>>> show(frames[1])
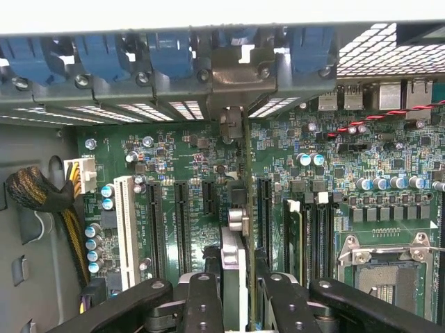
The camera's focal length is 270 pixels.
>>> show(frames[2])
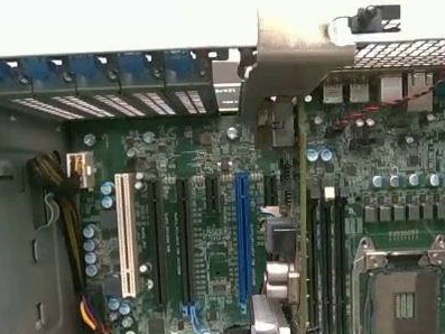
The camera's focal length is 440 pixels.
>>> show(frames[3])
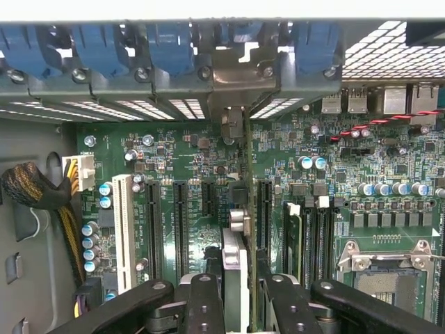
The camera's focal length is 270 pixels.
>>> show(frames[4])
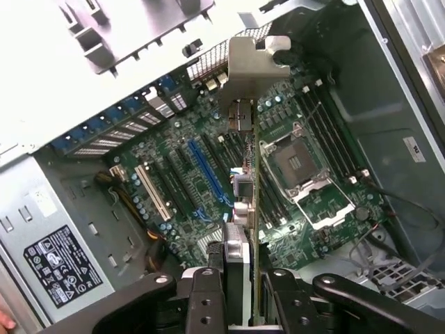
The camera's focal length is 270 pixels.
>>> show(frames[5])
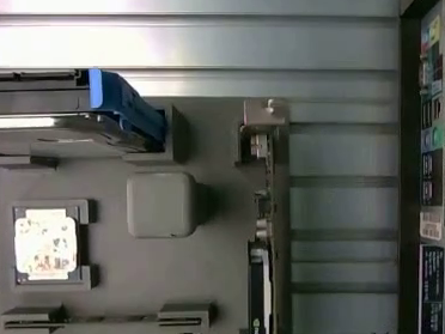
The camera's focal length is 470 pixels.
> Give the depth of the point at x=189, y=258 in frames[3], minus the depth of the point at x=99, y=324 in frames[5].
-116 millimeters
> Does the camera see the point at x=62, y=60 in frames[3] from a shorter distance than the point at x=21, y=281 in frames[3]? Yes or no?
yes
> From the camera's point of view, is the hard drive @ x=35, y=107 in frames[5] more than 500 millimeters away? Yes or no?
no
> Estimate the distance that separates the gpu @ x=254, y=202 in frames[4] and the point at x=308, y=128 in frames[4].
~289 millimeters
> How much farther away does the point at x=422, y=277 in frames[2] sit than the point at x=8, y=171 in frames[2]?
~68 millimeters
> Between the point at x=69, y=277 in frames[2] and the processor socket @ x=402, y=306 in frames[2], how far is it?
~240 millimeters
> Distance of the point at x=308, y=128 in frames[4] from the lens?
~394 millimeters
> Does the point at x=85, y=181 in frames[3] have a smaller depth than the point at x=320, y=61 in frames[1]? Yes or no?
no
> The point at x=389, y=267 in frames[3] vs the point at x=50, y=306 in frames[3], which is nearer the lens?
the point at x=50, y=306 in frames[3]
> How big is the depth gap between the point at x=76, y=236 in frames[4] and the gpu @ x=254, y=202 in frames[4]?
~114 millimeters
